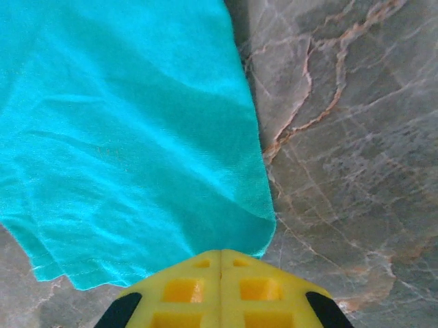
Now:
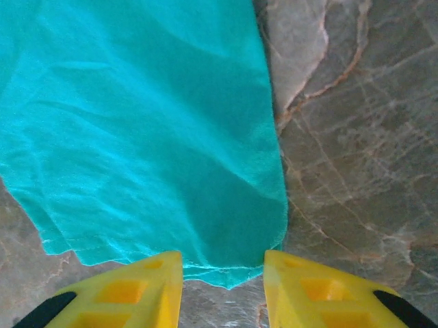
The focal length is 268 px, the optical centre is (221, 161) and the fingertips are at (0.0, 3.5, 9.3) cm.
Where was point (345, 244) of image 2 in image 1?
[333, 260]
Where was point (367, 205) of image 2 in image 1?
[352, 224]
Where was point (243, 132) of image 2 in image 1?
[233, 161]
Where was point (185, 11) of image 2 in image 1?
[176, 56]
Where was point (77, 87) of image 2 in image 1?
[71, 118]
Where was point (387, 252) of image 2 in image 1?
[371, 266]
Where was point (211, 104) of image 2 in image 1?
[204, 136]
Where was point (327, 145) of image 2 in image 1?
[314, 172]
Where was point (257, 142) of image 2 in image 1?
[246, 170]
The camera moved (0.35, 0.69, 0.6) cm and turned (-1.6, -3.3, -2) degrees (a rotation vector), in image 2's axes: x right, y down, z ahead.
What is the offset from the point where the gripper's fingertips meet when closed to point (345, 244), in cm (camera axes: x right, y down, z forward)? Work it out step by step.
In image 1: (333, 260)
Lens distortion: small
Without the rotation = (333, 260) rotated by (1.6, 3.3, 2) degrees = (347, 258)
Shift in y = 258 - 244 = 14 px
Pixels from centre = 258 - 161 = 97 px
Depth = (focal length * move down - pixels from centre * move ahead) / shift = (268 * 0.69 - 97 * 0.6) / 14 = (184.92 - 58.2) / 14 = 126.72 / 14 = 9.1 cm
Right of the camera = (x - centre x) * depth / focal length = (345 - 221) * 9.1 / 268 = 4.2 cm
Down from the camera = (y - centre y) * depth / focal length = (244 - 161) * 9.1 / 268 = 2.8 cm
From the fingertips = (right, down, depth) - fingertips = (4.2, 2.8, 9.1) - (0.0, 3.5, 9.3) = (4.2, -0.7, -0.2) cm
Would closing now pinch that exact spot? maybe
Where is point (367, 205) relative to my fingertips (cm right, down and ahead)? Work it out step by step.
In image 1: (352, 224)
Lens distortion: small
Without the rotation = (352, 224) rotated by (1.6, 3.3, 2) degrees = (369, 223)
Shift in y = 223 - 205 = 18 px
Pixels from centre = 223 - 161 = 62 px
Depth = (focal length * move down - pixels from centre * move ahead) / shift = (268 * 0.69 - 62 * 0.6) / 18 = (184.92 - 37.2) / 18 = 147.72 / 18 = 8.2 cm
Right of the camera = (x - centre x) * depth / focal length = (367 - 221) * 8.2 / 268 = 4.5 cm
Down from the camera = (y - centre y) * depth / focal length = (205 - 161) * 8.2 / 268 = 1.3 cm
From the fingertips = (right, down, depth) - fingertips = (4.5, 1.3, 8.2) - (0.0, 3.5, 9.3) = (4.5, -2.2, -1.1) cm
Would closing now pinch that exact spot? no
